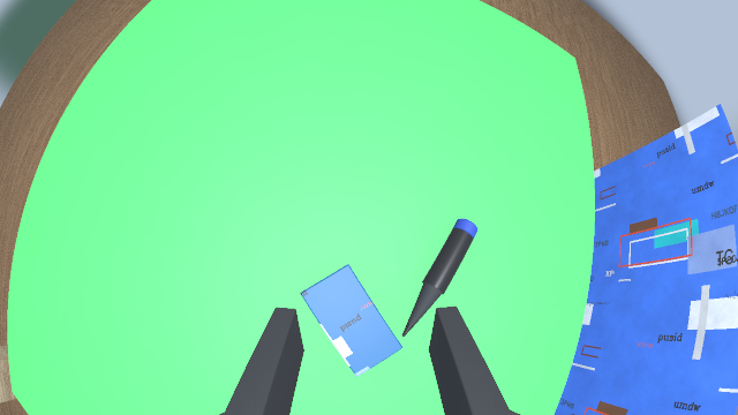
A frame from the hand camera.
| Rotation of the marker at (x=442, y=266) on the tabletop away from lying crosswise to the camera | 56 degrees |
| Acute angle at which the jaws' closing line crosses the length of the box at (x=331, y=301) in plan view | 58 degrees |
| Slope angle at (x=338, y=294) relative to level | 0 degrees |
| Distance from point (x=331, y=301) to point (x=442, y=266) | 3 inches |
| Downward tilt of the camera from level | 74 degrees |
